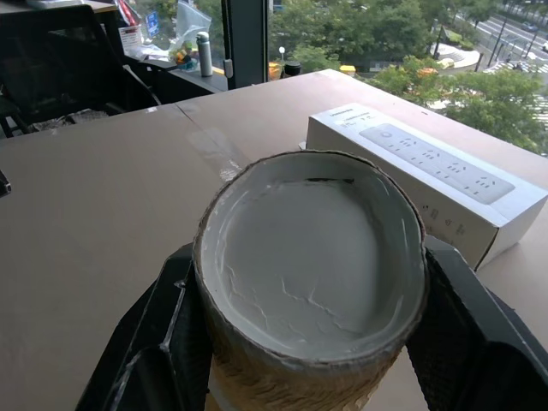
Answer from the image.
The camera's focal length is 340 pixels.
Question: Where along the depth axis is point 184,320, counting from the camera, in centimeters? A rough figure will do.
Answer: approximately 6 cm

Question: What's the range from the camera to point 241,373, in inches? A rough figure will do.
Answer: approximately 3 in

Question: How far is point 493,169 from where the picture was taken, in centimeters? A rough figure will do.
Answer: approximately 33 cm

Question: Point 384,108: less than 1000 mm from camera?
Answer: yes

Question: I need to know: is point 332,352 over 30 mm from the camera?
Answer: yes

